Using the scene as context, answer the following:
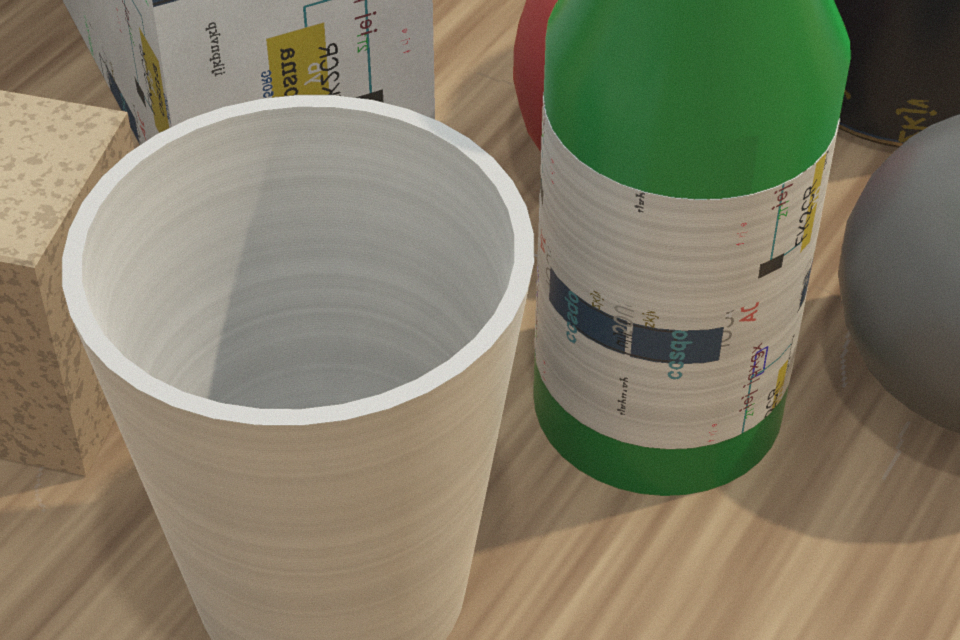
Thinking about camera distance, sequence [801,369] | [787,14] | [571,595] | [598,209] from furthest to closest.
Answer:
[801,369] > [571,595] > [598,209] > [787,14]

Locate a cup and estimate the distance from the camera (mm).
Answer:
(305, 314), 339 mm

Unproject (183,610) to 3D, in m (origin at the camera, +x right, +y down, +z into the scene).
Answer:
(-0.057, 0.055, 0.348)

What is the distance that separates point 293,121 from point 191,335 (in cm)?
4.4

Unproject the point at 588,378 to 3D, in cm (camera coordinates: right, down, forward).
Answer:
(2.1, 1.1, 35.0)

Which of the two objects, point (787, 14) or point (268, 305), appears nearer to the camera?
point (787, 14)

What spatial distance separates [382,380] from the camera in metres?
0.347

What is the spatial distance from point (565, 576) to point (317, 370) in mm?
62

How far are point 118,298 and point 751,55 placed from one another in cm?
11.1

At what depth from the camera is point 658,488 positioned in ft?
1.200

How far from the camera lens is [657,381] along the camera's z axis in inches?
13.48

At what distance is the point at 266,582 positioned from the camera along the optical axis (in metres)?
0.301

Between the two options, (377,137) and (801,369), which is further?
(801,369)

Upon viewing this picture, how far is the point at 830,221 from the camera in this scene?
0.423 meters

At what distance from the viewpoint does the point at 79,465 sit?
0.368 meters

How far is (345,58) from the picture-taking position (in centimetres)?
40.2

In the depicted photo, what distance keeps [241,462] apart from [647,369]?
97 millimetres

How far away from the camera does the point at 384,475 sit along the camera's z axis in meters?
0.278
